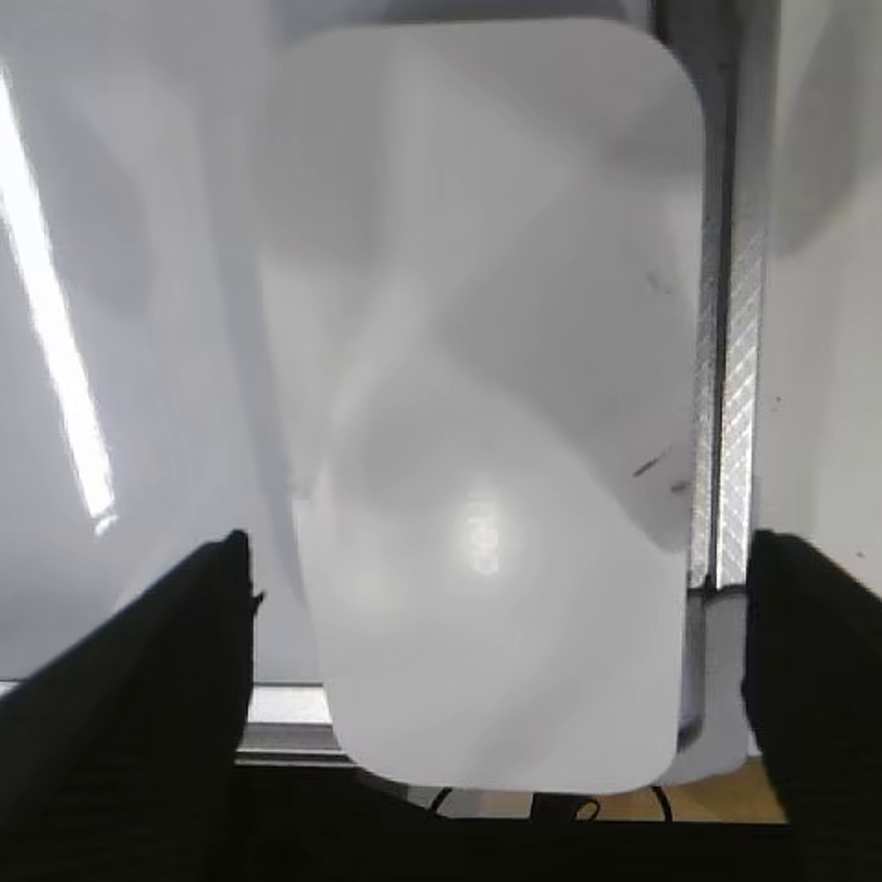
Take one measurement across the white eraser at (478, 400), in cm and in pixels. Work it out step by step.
True size ≈ 5.9 cm
Endpoints: (281, 395), (692, 407)
Apparent size = √((692 - 281)² + (407 - 395)²) = 411 px
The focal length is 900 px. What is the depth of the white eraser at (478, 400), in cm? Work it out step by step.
Depth = focal length · true size / apparent size = 900 · 5.9 / 411 = 12.9 cm
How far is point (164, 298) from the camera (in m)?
0.16
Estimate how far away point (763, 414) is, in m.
0.17
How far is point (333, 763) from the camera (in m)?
0.20
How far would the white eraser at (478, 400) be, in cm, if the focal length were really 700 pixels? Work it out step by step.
Depth = focal length · true size / apparent size = 700 · 5.9 / 411 = 10.0 cm
